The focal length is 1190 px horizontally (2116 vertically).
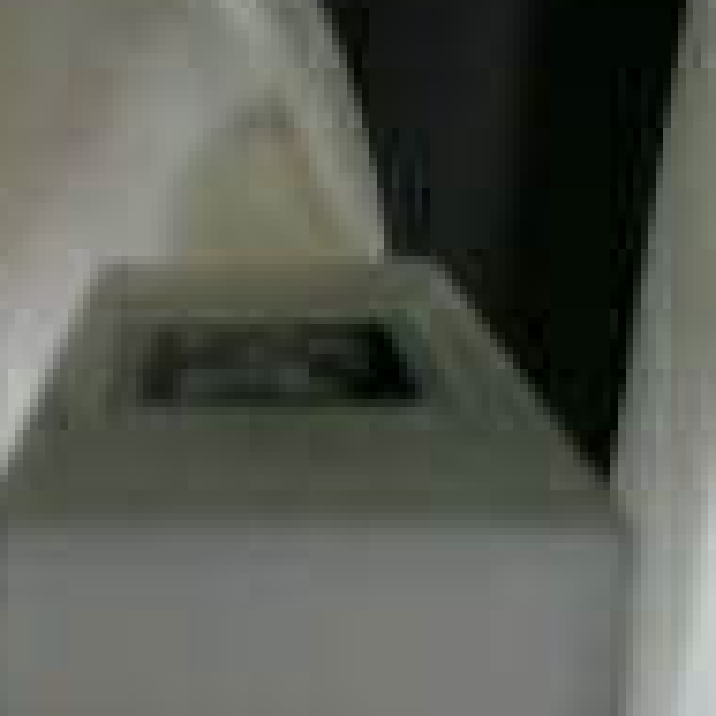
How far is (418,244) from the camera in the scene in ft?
0.54

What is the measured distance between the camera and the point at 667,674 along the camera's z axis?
15.0 cm

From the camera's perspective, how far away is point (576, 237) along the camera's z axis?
0.17m

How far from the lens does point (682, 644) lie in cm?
14.6

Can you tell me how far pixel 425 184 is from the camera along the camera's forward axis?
0.533ft

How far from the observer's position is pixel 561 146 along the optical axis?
0.16 metres

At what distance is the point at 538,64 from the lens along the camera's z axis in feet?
0.52

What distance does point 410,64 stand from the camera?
158 millimetres
